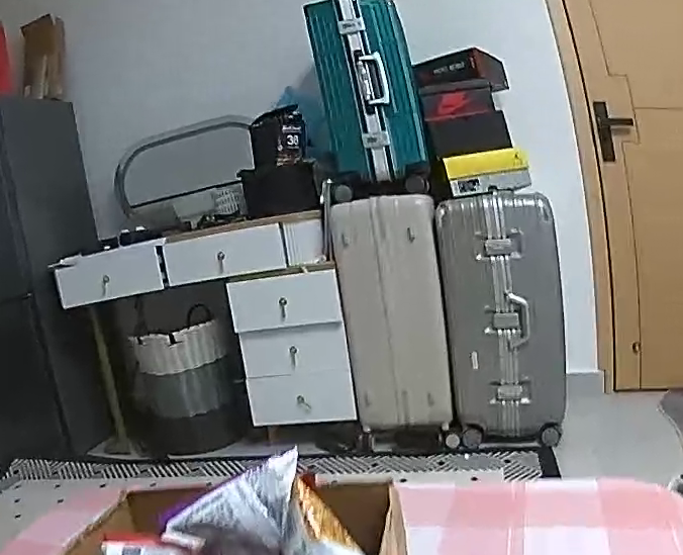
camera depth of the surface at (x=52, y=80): 2.69 metres.
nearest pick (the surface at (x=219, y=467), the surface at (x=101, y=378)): The surface at (x=219, y=467).
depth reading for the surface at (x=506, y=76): 2.44 metres.
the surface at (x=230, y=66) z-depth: 2.61 metres.
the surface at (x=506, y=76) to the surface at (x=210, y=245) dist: 1.39 metres.
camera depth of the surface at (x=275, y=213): 2.23 metres.
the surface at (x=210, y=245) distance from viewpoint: 2.23 metres.
